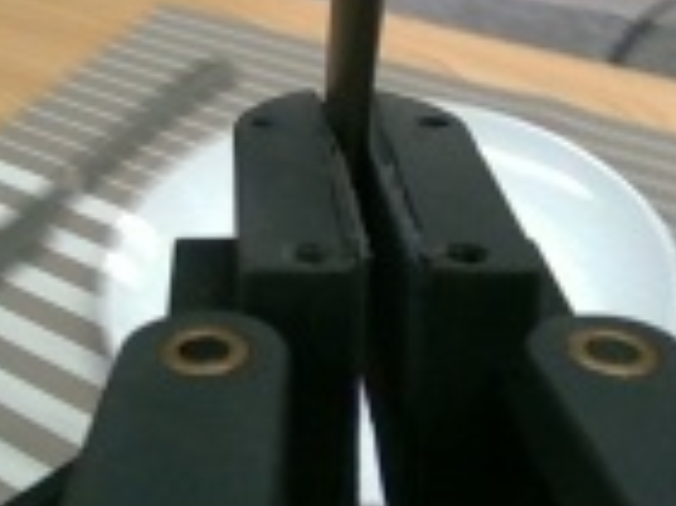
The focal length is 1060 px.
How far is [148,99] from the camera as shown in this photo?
48.8 centimetres

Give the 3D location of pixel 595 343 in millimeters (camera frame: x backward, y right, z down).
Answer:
(-77, 18, 6)

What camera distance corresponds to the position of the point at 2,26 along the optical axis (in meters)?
0.55

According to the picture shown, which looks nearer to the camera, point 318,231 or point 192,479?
point 192,479

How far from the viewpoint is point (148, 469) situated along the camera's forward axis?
6.2cm

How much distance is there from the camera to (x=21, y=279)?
39.9cm

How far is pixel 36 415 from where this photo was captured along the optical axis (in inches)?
13.81

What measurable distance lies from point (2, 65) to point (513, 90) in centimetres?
25.2

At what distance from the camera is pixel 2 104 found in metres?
0.49

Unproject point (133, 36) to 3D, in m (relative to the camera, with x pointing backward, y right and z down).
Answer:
(-0.533, -0.106, -0.112)

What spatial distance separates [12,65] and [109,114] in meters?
0.07

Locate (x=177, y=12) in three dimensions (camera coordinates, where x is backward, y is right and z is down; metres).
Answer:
(-0.551, -0.086, -0.129)

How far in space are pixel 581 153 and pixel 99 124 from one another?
21.1 centimetres

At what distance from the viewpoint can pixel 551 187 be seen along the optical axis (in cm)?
41.5

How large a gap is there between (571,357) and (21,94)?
1.511 feet

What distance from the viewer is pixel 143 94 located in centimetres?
49.1

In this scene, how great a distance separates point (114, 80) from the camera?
0.50m

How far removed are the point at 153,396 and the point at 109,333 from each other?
0.29 m
